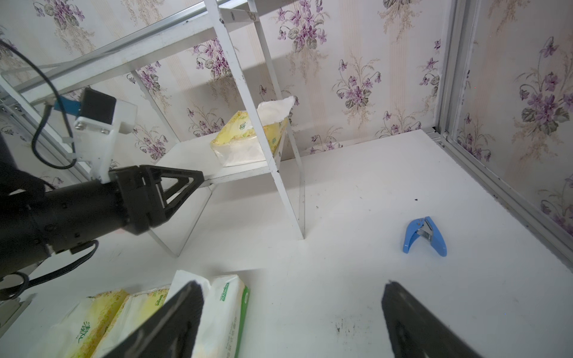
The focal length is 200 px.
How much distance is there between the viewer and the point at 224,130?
0.340 m

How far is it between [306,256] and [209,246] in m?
0.224

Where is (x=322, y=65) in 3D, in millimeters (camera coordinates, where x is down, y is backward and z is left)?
(-273, -524, -88)

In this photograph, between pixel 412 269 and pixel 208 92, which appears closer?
pixel 412 269

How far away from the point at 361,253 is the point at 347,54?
0.450 m

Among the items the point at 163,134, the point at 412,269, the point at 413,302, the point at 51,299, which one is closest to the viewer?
the point at 413,302

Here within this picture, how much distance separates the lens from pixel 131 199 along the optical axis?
216 millimetres

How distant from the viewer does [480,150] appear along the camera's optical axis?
466mm

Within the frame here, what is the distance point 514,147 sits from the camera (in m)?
0.379

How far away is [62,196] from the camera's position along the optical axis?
191 mm

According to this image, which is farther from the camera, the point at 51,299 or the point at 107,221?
the point at 51,299

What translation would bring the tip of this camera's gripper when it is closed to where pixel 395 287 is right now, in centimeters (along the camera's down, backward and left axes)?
(-0.7, 1.0, -4.5)

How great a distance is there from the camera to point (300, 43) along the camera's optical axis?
497 millimetres

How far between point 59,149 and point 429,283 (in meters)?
1.079

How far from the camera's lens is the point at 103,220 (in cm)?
21.0

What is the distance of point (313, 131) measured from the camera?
0.616m

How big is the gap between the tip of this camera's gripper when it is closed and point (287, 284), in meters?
0.254

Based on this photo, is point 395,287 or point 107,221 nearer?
point 395,287

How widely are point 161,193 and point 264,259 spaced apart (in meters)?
0.211

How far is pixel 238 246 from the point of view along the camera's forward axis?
0.415 m

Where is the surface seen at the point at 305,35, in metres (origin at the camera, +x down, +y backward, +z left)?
(-0.324, -0.489, -0.042)

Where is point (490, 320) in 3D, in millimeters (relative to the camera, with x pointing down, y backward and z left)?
(150, -226, -228)

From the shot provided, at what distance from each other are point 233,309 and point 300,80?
506 millimetres

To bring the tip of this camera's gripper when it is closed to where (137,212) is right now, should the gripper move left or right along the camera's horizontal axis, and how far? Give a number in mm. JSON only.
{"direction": "left", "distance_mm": 167}

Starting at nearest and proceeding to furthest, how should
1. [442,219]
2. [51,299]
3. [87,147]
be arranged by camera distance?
[87,147] → [442,219] → [51,299]

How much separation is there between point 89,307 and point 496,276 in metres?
0.612

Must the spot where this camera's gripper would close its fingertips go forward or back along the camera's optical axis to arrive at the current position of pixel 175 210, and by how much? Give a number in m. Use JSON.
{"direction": "forward", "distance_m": 0.156}
